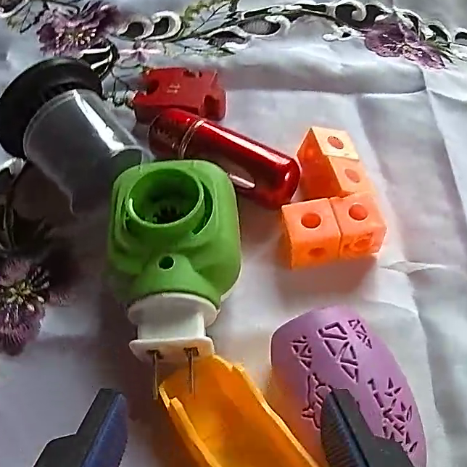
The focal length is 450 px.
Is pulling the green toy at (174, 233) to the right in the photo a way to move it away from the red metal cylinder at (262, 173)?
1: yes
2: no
2
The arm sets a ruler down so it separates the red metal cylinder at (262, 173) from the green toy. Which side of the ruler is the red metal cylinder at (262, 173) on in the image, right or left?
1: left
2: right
2
